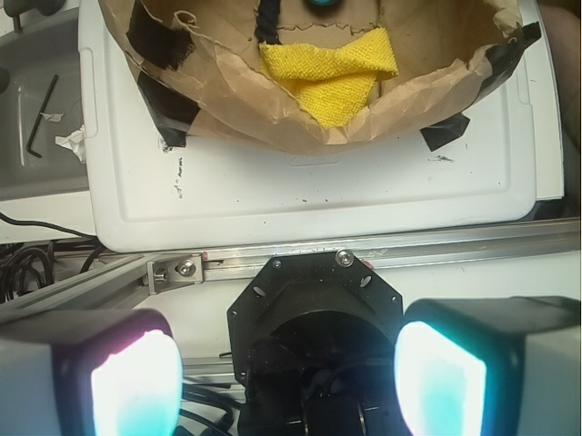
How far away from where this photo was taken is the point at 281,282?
301 mm

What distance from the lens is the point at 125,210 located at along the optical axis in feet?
1.04

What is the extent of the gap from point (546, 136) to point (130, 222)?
17.92 inches

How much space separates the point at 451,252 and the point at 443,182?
0.240 ft

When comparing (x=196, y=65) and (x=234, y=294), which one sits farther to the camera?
(x=234, y=294)

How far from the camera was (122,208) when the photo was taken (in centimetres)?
31.7

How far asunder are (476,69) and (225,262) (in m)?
0.26

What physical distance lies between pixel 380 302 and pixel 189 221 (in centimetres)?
21.1

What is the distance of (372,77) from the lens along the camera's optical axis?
21.6cm

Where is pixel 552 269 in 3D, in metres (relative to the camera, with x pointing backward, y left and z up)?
(-0.297, -0.298, -0.051)

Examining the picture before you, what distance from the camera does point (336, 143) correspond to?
15.5cm

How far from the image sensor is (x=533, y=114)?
293 mm

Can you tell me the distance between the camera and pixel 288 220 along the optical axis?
0.31 meters

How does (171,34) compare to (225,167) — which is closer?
(171,34)

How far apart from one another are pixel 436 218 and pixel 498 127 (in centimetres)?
11.7

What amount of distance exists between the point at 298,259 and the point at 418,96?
0.612ft

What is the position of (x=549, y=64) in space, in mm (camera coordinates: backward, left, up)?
(-292, -303, 176)

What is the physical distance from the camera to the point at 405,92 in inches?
6.03

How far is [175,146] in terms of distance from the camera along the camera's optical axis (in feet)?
1.03

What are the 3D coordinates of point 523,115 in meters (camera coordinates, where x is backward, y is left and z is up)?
(-0.294, -0.261, 0.113)

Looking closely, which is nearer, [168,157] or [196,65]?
[196,65]
